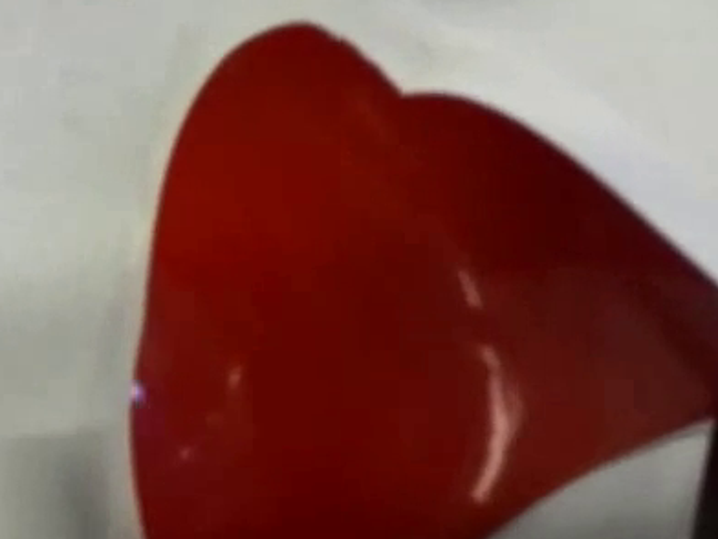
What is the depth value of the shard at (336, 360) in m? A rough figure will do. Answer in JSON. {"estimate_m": 0.17}
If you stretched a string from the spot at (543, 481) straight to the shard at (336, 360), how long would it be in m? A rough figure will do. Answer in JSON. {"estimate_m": 0.03}
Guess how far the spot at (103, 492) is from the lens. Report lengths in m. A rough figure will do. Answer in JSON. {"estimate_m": 0.18}
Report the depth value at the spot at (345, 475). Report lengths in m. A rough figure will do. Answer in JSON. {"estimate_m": 0.17}
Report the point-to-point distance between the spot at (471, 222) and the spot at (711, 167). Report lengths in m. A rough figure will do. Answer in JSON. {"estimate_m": 0.03}
